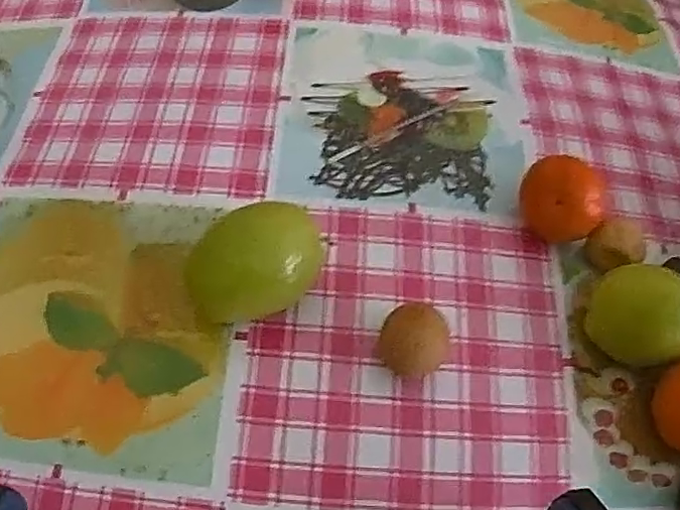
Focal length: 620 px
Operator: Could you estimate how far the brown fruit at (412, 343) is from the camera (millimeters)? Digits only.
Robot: 204
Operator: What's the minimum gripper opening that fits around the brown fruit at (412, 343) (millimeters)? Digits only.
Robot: 26
